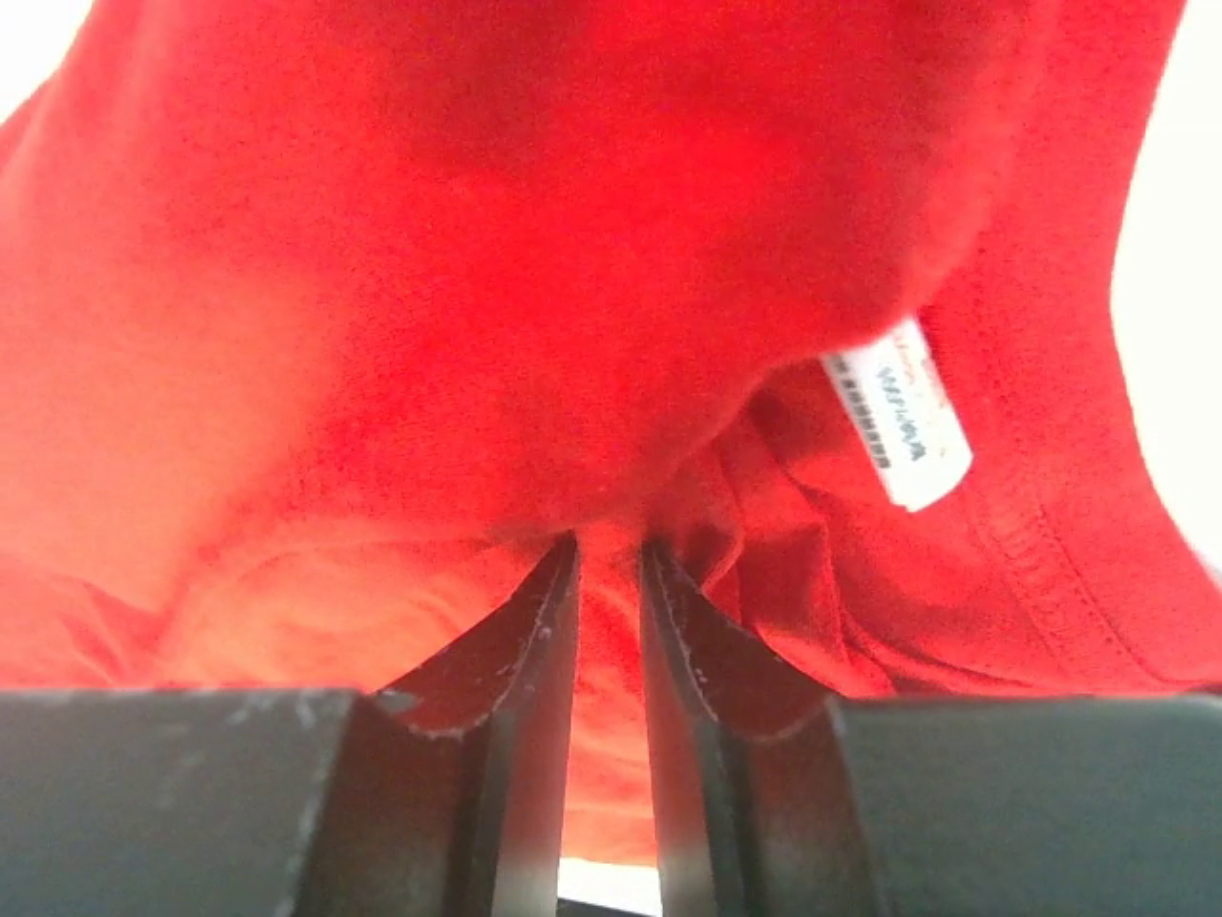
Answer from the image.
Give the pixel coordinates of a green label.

The camera can't see the green label from here.

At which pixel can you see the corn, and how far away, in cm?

I can't see the corn here.

